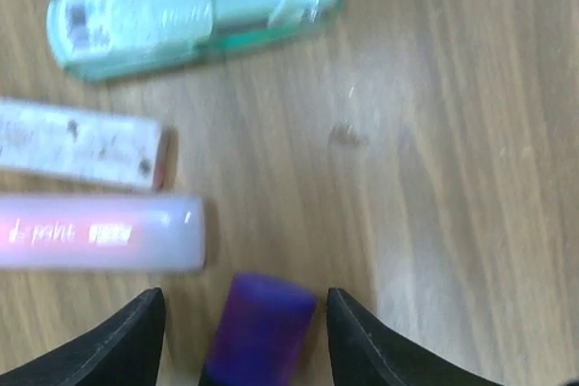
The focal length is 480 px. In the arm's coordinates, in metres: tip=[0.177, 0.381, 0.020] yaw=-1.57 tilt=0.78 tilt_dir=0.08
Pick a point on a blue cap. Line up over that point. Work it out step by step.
Blue cap: at (269, 313)
Going straight down, the gripper lands at: (244, 300)
Error right in the image: about 0.009 m
Error up in the image: about -0.002 m
Image right, in the arm's axes = (cos(yaw), sin(yaw)) = (cos(-1.57), sin(-1.57)) = (0.001, -1.000)
Image up, in the arm's axes = (-sin(yaw), cos(yaw)) = (1.000, 0.001)
Move = error right * image right + error up * image up = 0.009 * (0.001, -1.000) + (-0.002) * (1.000, 0.001) = (-0.002, -0.009) m
New position = tip + move = (0.177, 0.381) + (-0.002, -0.009) = (0.175, 0.372) m
Distance to move = sqrt((-0.002)^2 + (-0.009)^2) = 0.009 m
Lined up already (within 0.02 m)? 0.009 < 0.02, so yes
